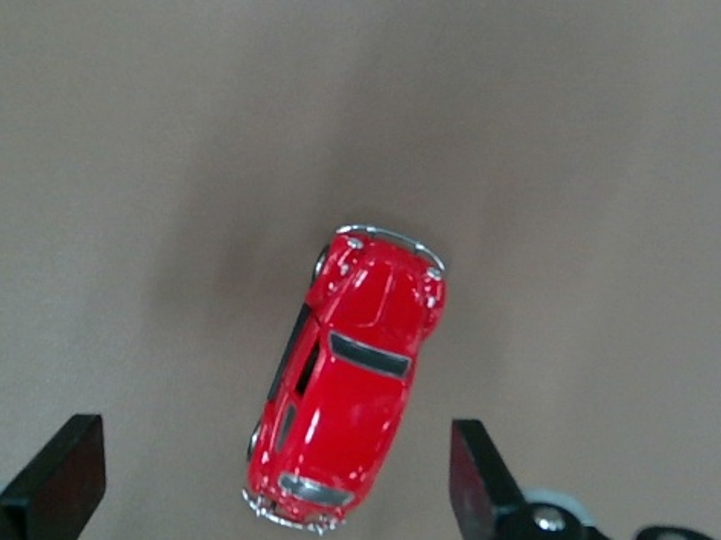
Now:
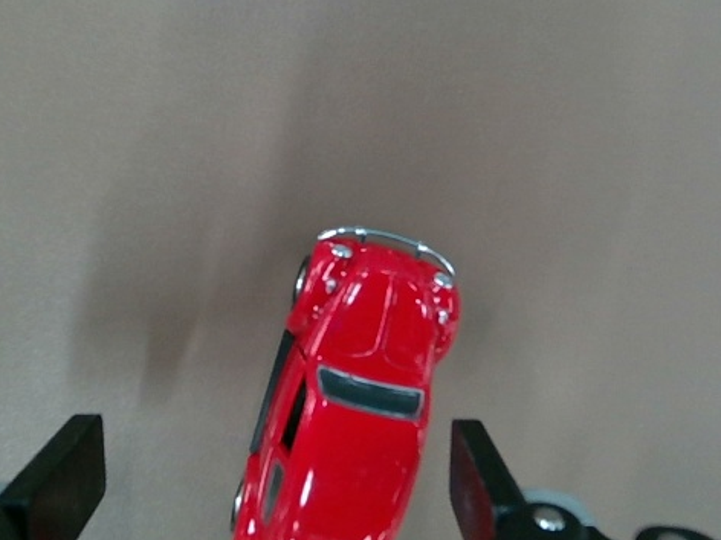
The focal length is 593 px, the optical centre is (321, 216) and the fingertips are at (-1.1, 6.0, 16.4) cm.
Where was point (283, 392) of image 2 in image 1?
[299, 352]
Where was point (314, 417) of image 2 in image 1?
[323, 370]
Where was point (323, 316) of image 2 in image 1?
[335, 293]
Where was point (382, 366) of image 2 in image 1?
[380, 336]
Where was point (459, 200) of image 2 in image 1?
[457, 207]
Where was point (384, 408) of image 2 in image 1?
[378, 367]
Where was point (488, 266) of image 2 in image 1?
[479, 264]
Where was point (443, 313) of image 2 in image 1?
[432, 300]
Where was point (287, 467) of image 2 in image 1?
[299, 409]
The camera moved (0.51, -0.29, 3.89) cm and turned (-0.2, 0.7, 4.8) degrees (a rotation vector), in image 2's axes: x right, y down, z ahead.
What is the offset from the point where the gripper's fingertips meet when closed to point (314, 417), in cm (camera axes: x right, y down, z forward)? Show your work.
Match in image 1: (323, 370)
Lens distortion: small
With the camera's turn undone = (323, 370) rotated by (0.2, -0.7, -4.8) degrees = (329, 367)
Disparity in y = 367 - 417 = -50 px
Pixels from centre = 367 - 216 = 151 px
Depth = (focal length * move down - pixels from centre * move ahead) / disparity = (593 * (-0.29) - 151 * 3.89) / (-50) = (-171.97 - 587.39) / (-50) = -759.36 / (-50) = 15.2 cm
Right of the camera = (x - centre x) * depth / focal length = (314 - 321) * 15.2 / 593 = -0.2 cm
Down from the camera = (y - centre y) * depth / focal length = (417 - 216) * 15.2 / 593 = 5.2 cm
From the fingertips = (right, down, depth) - fingertips = (-0.2, 5.2, 15.2) - (-1.1, 6.0, 16.4) = (0.9, -0.8, -1.2) cm
Is that point where the fingertips would close? yes
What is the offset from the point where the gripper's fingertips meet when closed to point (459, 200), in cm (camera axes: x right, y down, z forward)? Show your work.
Match in image 1: (457, 207)
Lens distortion: small
With the camera's turn undone = (457, 207) rotated by (0.2, -0.7, -4.8) degrees = (448, 194)
Disparity in x = 448 - 459 = -11 px
Pixels from centre = 448 - 321 = 127 px
Depth = (focal length * move right - pixels from centre * move ahead) / disparity = (593 * 0.51 - 127 * 3.89) / (-11) = (302.43 - 494.03) / (-11) = -191.6 / (-11) = 17.4 cm
Right of the camera = (x - centre x) * depth / focal length = (459 - 321) * 17.4 / 593 = 4.0 cm
Down from the camera = (y - centre y) * depth / focal length = (200 - 216) * 17.4 / 593 = -0.5 cm
From the fingertips = (right, down, depth) - fingertips = (4.0, -0.5, 17.4) - (-1.1, 6.0, 16.4) = (5.1, -6.5, 1.0) cm
Is that point where the fingertips would close? no
